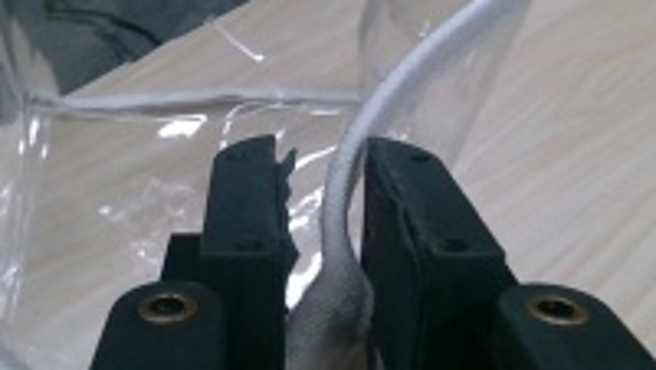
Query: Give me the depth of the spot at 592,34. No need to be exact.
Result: Roughly 16 in from the viewpoint.
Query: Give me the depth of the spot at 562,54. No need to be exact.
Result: Roughly 16 in from the viewpoint.
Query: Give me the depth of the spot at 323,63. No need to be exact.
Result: Roughly 16 in from the viewpoint.
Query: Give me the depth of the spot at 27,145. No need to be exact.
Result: Roughly 14 in from the viewpoint.
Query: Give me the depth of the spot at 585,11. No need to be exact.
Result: Roughly 16 in from the viewpoint.
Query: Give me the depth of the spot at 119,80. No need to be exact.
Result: Roughly 16 in from the viewpoint.
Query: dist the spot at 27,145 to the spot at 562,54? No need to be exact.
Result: I'd say 12 in.
